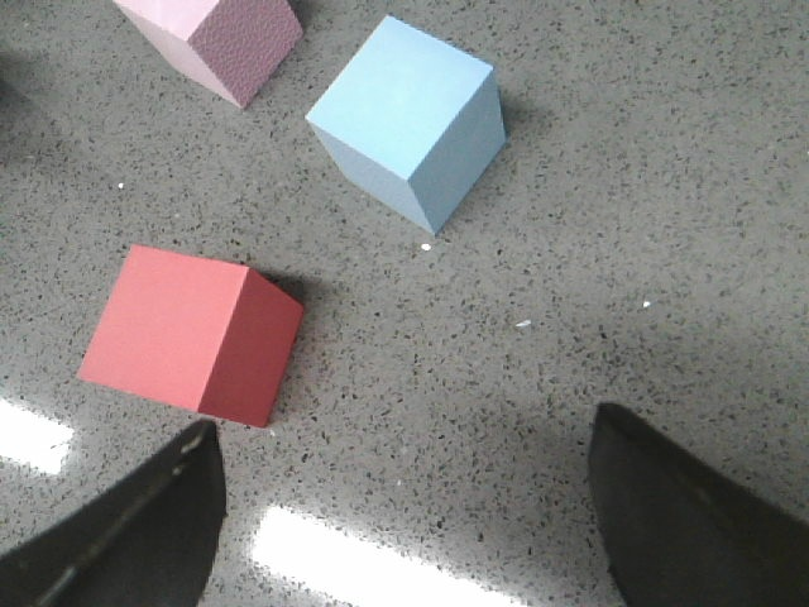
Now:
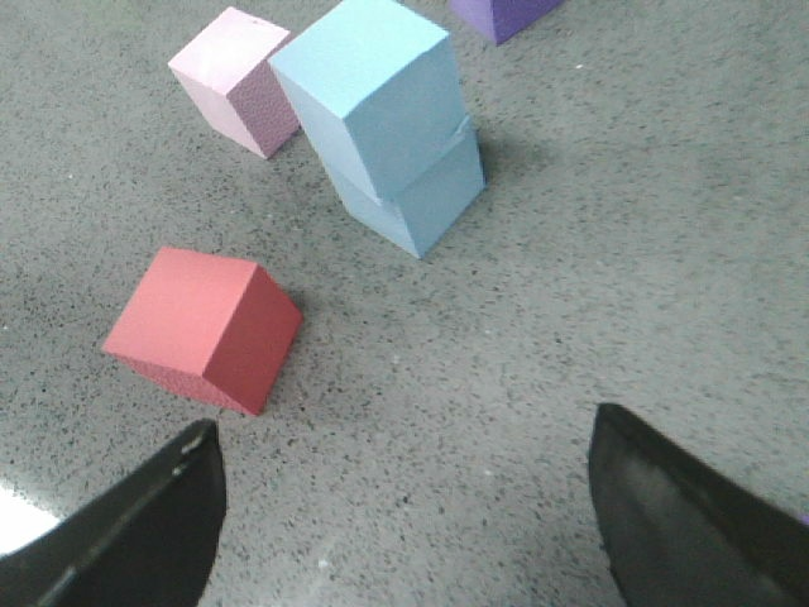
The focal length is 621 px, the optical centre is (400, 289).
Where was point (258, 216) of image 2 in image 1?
[241, 183]
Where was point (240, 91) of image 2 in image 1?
[204, 33]
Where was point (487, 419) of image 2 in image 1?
[525, 430]
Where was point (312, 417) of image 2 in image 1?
[327, 429]
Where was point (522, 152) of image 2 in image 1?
[549, 96]
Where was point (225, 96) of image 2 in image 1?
[187, 42]
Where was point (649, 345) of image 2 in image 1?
[709, 340]
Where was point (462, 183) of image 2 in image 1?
[483, 145]
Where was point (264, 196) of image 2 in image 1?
[245, 157]
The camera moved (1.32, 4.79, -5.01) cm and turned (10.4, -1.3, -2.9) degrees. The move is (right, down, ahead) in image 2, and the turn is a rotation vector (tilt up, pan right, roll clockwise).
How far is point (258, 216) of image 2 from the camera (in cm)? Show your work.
Match in image 1: (241, 183)
Lens distortion: small
With the camera's turn undone = (241, 183) rotated by (-10.4, 1.3, 2.9) degrees = (261, 290)
Parallax in y = 290 - 216 = 74 px
Pixels from centre = 290 - 289 = 1 px
Depth = (focal length * move down - pixels from centre * move ahead) / parallax = (621 * 4.79 - 1 * (-5.01)) / 74 = (2974.59 - (-5.01)) / 74 = 2979.6 / 74 = 40.3 cm
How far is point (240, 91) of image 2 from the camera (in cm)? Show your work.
Match in image 1: (204, 33)
Lens distortion: small
With the camera's turn undone = (204, 33) rotated by (-10.4, 1.3, 2.9) degrees = (239, 150)
Parallax in y = 150 - 91 = 59 px
Pixels from centre = 150 - 289 = -139 px
Depth = (focal length * move down - pixels from centre * move ahead) / parallax = (621 * 4.79 - (-139) * (-5.01)) / 59 = (2974.59 - 696.39) / 59 = 2278.2 / 59 = 38.6 cm
